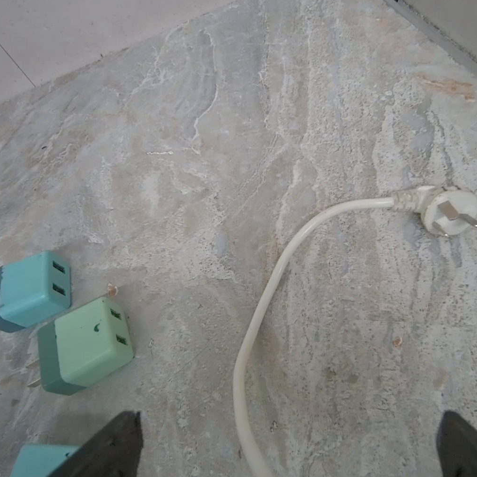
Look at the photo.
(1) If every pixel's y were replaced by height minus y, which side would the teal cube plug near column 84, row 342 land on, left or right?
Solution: left
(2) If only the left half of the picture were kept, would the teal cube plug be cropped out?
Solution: no
